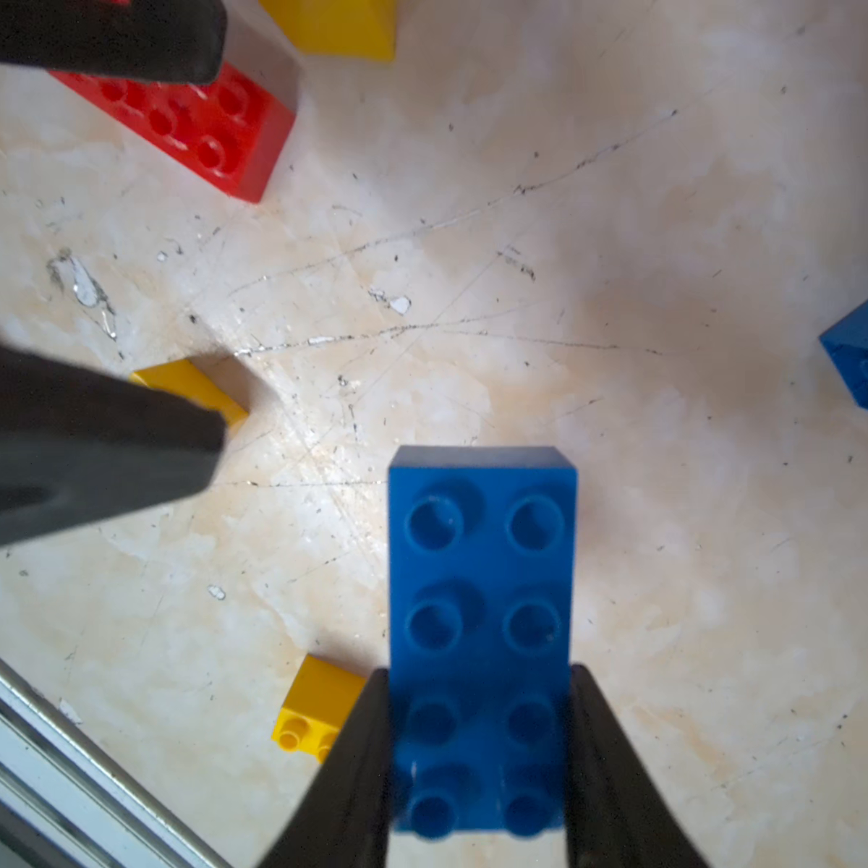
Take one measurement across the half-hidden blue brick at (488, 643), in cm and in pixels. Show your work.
Actual size ≈ 3.0 cm
Edges: (390, 642), (568, 644)
Size in pixels = √((568 − 390)² + (644 − 642)²) = 178 px
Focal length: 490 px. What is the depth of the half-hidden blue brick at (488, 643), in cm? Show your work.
Depth = focal length × actual size / size in pixels = 490 × 3.0 / 178 = 8.3 cm
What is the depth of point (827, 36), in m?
0.154
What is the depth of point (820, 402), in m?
0.182
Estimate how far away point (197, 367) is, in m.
0.187
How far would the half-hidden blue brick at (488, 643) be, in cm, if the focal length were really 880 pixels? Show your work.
Depth = focal length × actual size / size in pixels = 880 × 3.0 / 178 = 14.8 cm
